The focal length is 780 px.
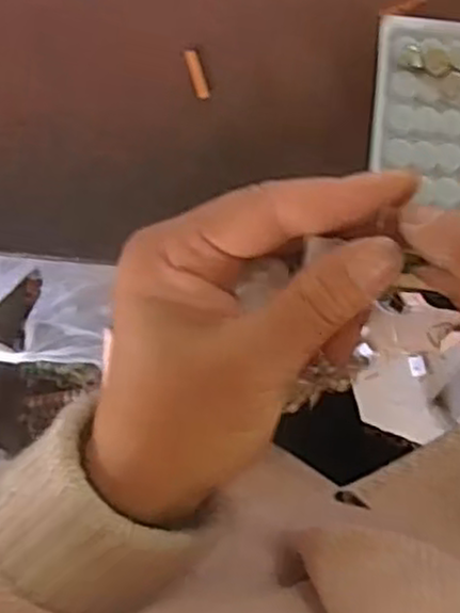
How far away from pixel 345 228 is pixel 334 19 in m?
0.154

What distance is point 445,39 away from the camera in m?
0.347

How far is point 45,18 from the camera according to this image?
36.5 centimetres

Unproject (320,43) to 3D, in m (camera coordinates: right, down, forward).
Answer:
(0.042, -0.119, 0.347)

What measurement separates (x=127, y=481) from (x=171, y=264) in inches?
2.79

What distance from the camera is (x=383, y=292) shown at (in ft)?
0.751

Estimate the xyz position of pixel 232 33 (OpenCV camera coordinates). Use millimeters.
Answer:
(2, -125, 356)

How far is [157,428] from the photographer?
24.2 centimetres

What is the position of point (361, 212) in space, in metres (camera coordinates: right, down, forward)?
(0.040, -0.029, 0.232)

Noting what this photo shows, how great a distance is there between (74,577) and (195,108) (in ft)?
0.684

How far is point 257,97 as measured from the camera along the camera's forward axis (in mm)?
356

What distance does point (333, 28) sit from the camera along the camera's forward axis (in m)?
0.346

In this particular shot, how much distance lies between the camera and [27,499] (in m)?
0.272

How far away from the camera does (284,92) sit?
353 mm

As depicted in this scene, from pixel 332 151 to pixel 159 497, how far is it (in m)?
0.179

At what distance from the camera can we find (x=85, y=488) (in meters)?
0.257
